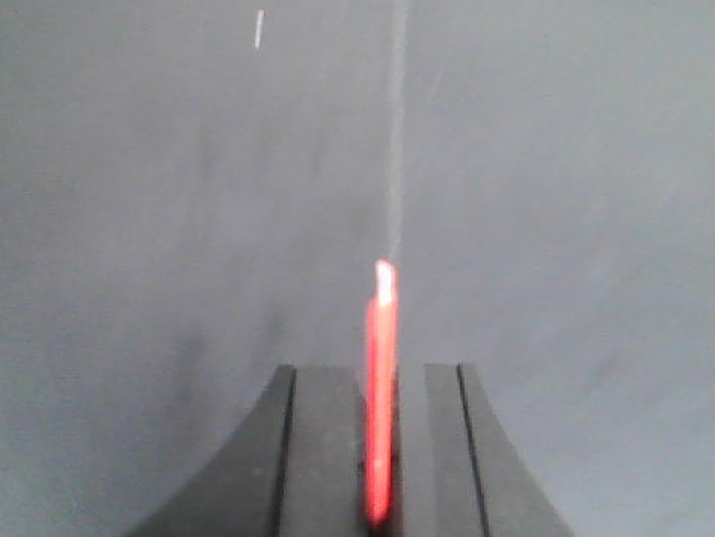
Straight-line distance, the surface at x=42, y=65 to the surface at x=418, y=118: 12.9 centimetres.
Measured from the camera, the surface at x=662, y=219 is 26.5 centimetres away.
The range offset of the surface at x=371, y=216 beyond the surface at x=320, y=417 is 14.6 centimetres.
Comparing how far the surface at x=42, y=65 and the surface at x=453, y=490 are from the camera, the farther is the surface at x=42, y=65.
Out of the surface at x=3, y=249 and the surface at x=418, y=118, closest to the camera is the surface at x=3, y=249.
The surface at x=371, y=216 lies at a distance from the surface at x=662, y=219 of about 10.7 centimetres.
